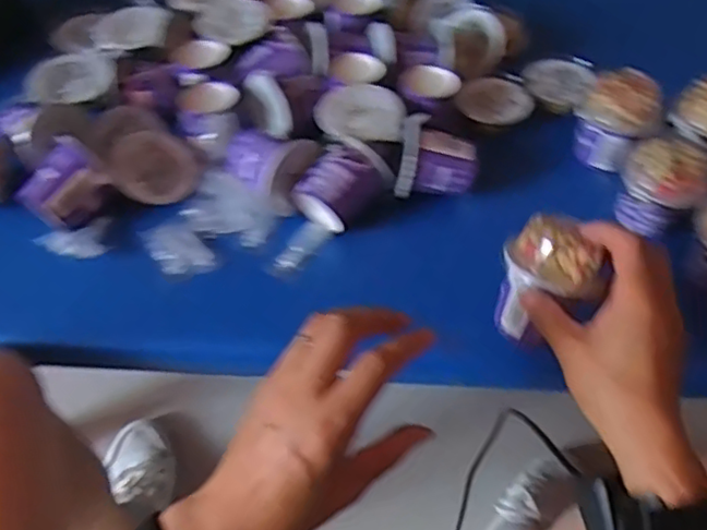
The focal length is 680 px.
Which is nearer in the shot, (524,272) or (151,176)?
(524,272)

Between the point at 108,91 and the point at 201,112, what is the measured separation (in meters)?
0.109

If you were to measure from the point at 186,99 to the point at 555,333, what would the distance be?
0.380 meters

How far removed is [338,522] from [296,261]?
499 mm

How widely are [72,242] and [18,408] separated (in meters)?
0.140

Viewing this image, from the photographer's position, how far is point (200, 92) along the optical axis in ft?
1.983

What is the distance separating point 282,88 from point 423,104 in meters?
0.128

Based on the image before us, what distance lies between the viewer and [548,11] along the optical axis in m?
0.928

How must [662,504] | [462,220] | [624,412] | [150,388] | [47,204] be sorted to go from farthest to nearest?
[150,388], [462,220], [47,204], [624,412], [662,504]

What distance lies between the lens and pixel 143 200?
1.941 feet

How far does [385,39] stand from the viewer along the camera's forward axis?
2.174 ft

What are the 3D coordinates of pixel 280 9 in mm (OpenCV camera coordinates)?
(-75, -264, 702)

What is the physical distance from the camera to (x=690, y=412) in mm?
908

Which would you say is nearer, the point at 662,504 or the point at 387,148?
the point at 662,504

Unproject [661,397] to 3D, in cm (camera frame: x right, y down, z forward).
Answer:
(17.2, 7.4, 37.2)

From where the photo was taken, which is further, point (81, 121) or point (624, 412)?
point (81, 121)

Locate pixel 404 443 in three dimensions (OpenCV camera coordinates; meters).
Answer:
(0.030, 0.104, 0.393)

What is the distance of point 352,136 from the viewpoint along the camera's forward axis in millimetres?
566

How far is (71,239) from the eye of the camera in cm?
56.9

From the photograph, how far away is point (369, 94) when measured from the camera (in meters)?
0.602

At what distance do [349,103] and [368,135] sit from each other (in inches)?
1.59

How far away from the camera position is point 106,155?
1.913ft

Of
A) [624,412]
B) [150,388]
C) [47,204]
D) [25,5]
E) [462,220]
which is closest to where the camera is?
[624,412]
